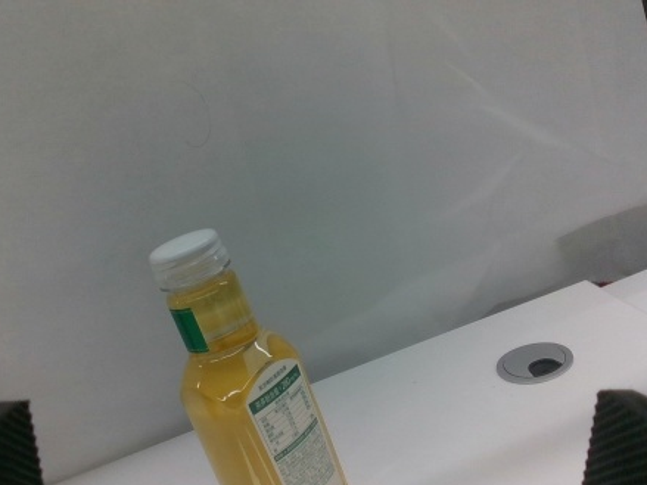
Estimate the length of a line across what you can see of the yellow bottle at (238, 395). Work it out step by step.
True size ≈ 6.7 cm
Edge pixels: (189, 416), (303, 368)
Size in pixels = √((303 − 189)² + (416 − 368)²) = 124 px
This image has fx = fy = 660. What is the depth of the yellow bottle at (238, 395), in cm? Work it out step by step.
Depth = focal length × true size ÷ size in pixels = 660 × 6.7 ÷ 124 = 35.7 cm
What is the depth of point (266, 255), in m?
0.587
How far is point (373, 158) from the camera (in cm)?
58.6
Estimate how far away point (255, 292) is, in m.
0.594
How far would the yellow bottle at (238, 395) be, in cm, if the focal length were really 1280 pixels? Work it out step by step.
Depth = focal length × true size ÷ size in pixels = 1280 × 6.7 ÷ 124 = 69.2 cm
